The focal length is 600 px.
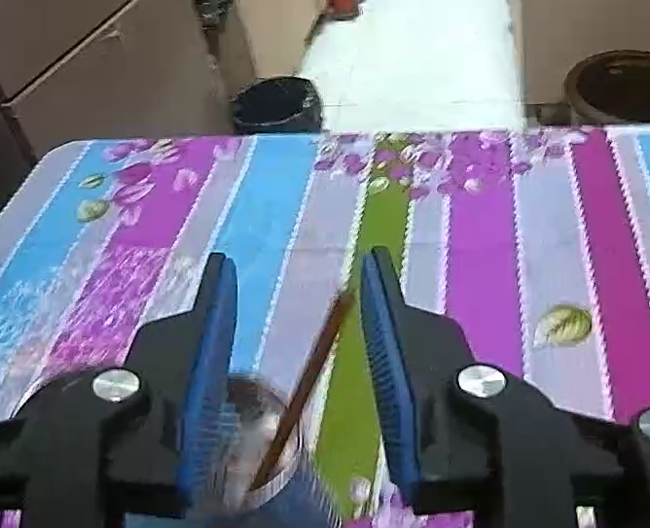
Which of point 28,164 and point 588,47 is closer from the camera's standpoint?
point 28,164

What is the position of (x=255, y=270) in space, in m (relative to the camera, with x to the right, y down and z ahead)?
(-0.060, 0.007, 0.523)

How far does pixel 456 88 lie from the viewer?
1.979m

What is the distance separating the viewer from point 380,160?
0.595m

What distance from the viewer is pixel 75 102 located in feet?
3.029

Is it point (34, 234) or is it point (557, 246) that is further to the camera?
point (34, 234)

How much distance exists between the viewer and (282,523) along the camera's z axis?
0.278 m

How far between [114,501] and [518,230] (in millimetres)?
475

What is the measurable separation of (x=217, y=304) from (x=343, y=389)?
33.7 centimetres

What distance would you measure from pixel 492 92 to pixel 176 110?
1.156 meters

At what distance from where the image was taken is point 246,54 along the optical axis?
5.780 ft

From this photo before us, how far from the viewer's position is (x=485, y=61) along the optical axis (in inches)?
81.35

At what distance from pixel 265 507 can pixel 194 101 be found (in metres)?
1.185

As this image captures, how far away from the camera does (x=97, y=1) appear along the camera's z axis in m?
0.925

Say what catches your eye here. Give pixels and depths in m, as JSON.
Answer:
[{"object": "flowered tablecloth", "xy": [540, 255], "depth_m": 0.477}, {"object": "black bin", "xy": [277, 104], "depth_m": 1.671}, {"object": "blue cup", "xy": [263, 498], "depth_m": 0.246}, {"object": "dark jar", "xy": [637, 89], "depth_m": 1.405}]

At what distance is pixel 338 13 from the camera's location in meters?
2.498

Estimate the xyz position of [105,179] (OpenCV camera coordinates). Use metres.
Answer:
(-0.254, -0.092, 0.657)

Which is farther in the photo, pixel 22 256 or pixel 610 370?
pixel 22 256
